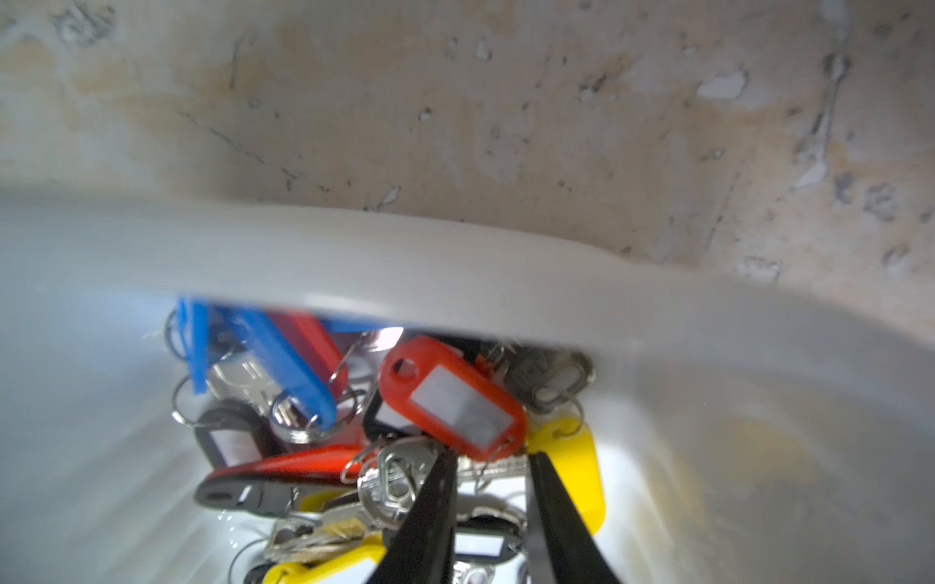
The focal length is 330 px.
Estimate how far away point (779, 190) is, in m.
0.082
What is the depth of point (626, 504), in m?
0.113
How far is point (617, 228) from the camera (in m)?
0.086
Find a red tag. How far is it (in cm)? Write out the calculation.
Pixel: (453, 399)
Opposite edges: (386, 356), (523, 444)
Apparent size = sqrt((523 - 386)**2 + (444 - 356)**2) = 163 px
Physical size ~ 4.6 cm
Distance = focal length * physical size / apparent size = 330 * 4.6 / 163 = 9.3 cm
